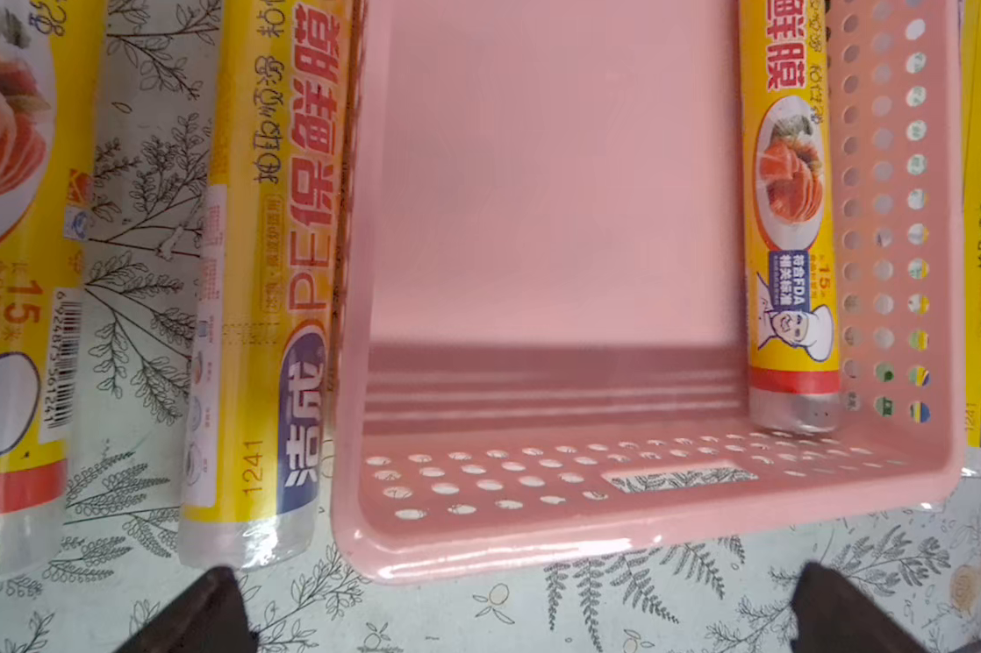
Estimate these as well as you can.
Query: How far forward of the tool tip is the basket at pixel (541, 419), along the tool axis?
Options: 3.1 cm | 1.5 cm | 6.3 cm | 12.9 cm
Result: 12.9 cm
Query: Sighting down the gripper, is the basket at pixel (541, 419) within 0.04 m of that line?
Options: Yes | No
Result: No
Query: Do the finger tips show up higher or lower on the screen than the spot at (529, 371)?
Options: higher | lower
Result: lower
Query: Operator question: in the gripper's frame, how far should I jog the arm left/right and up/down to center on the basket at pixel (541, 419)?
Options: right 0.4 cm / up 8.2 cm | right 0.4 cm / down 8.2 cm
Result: right 0.4 cm / down 8.2 cm
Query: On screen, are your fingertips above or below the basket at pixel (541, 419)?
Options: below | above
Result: below
